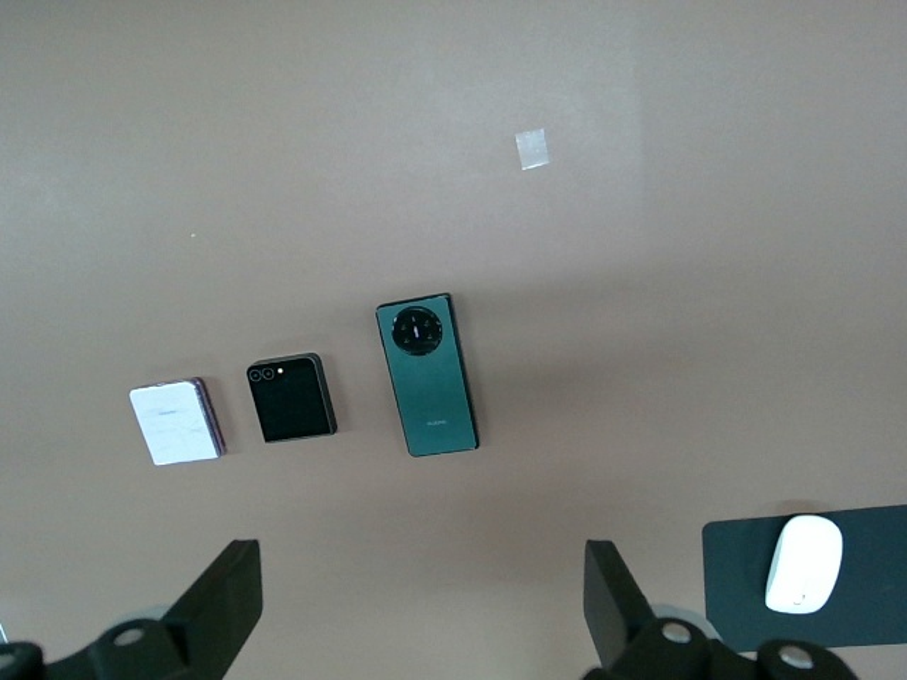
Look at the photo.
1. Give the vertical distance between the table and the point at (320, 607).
Its height is 0.0in.
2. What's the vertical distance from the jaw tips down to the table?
The drop is 14.2in.
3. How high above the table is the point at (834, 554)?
Its height is 0.6in.
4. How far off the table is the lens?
The camera is at 19.8in.
